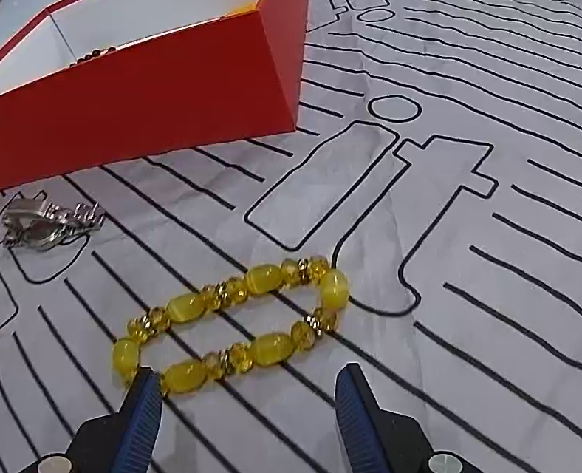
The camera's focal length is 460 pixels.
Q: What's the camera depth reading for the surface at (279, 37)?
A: 20.8 centimetres.
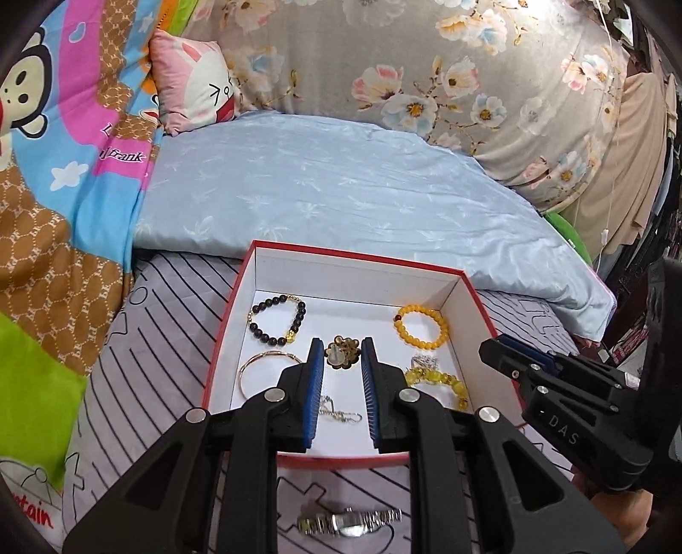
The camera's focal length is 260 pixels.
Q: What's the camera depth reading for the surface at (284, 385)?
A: 8.4 centimetres.
